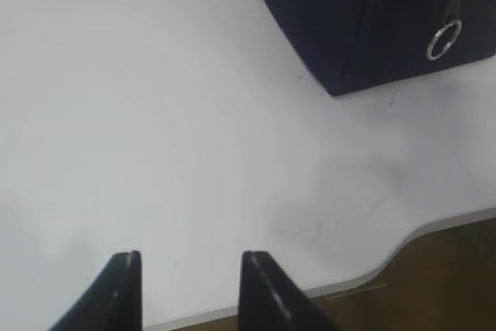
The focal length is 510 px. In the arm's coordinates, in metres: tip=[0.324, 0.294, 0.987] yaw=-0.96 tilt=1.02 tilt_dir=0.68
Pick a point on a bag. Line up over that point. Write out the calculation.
Bag: pixel (380, 1)
Where the gripper would land: below the image
Error right in the image ≈ 0.109 m
Error up in the image ≈ 0.230 m
Image right, in the arm's axes = (cos(yaw), sin(yaw)) = (cos(-0.96), sin(-0.96)) = (0.574, -0.819)
Image up, in the arm's axes = (-sin(yaw), cos(yaw)) = (0.819, 0.574)
Move = error right × image right + error up × image up = 0.109 × (0.574, -0.819) + 0.230 × (0.819, 0.574) = (0.251, 0.043) m
Goal = tip + move = (0.324, 0.294) + (0.251, 0.043) = (0.575, 0.337) m
Distance to move = √(0.251² + 0.043²) = 0.255 m
Lined up already (within 0.02 m)? 0.255 ≥ 0.02, so no
